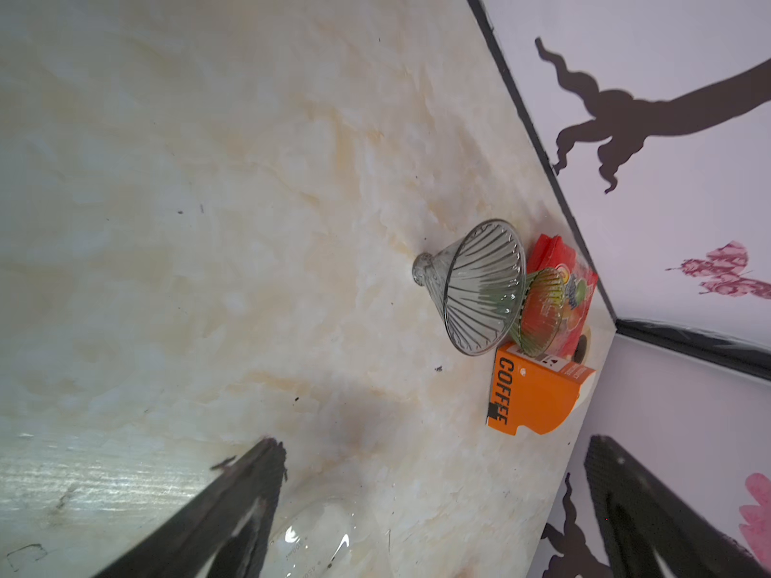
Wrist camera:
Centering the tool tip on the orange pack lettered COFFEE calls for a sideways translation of 0.135 m right.
